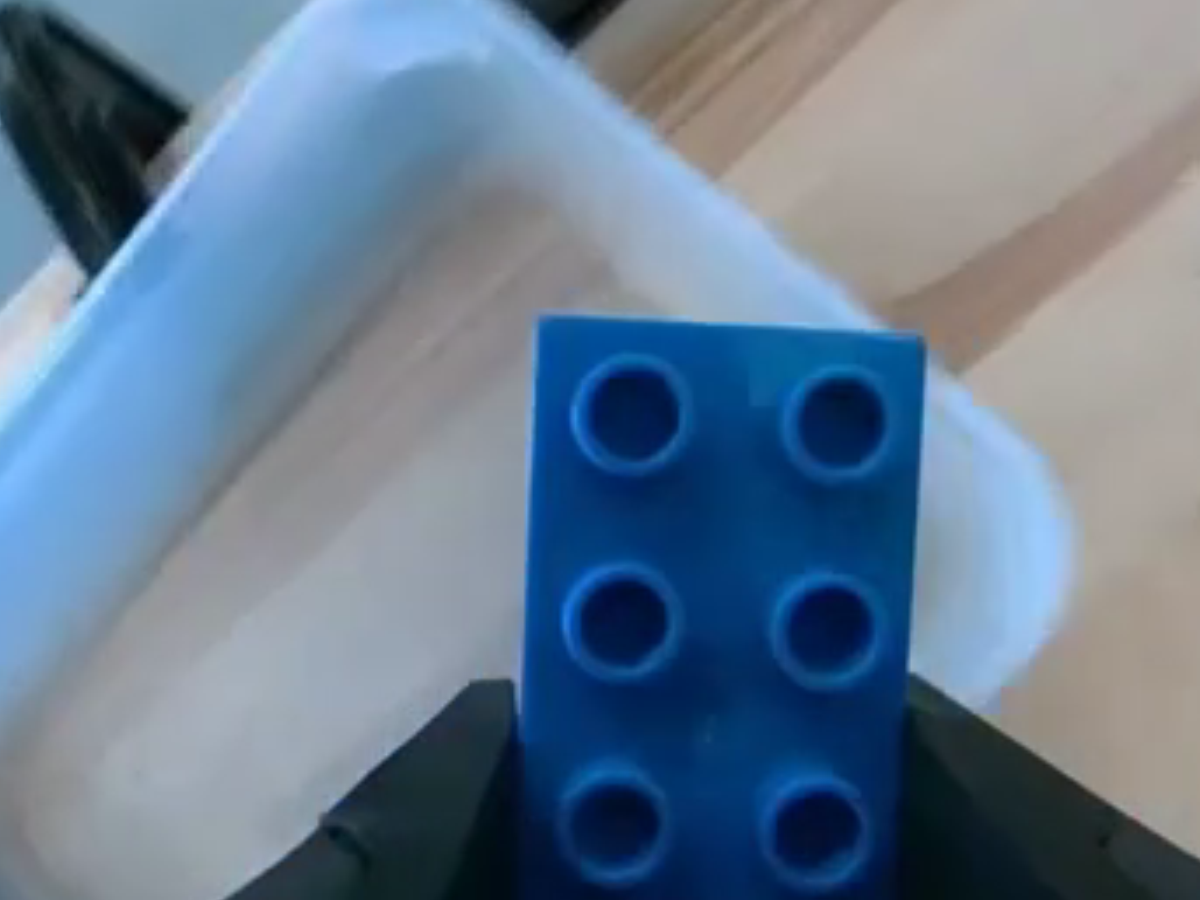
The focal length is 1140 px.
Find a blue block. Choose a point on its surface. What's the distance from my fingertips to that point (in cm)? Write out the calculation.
Where the fingertips would meet: at (693, 742), depth ≈ 11.0 cm
Blue block: at (725, 432), depth ≈ 9.1 cm
Ahead = object depth - fingertip depth = 9.1 - 11.0 = -1.9 cm
Right of the fingertips ≈ 0.1 cm
Down from the fingertips ≈ -2.8 cm
Distance = √(ahead² + right² + down²) = √((-1.9)² + 0.1² + (-2.8)²) = 3.4 cm
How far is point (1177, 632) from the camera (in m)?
0.202
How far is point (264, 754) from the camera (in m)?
0.224
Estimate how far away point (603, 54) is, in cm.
21.6
